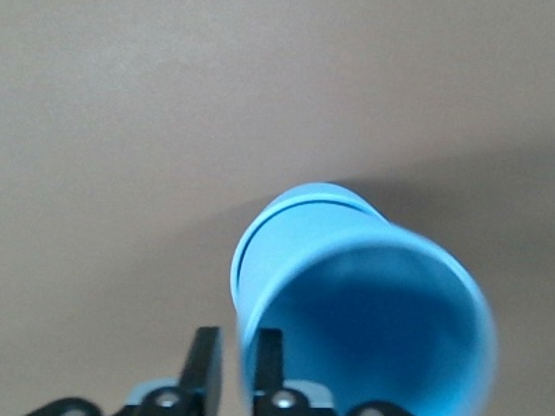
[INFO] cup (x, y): (x=370, y=318)
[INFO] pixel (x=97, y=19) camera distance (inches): 12.4
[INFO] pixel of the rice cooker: not visible
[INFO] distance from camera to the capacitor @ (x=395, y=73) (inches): capacitor not found
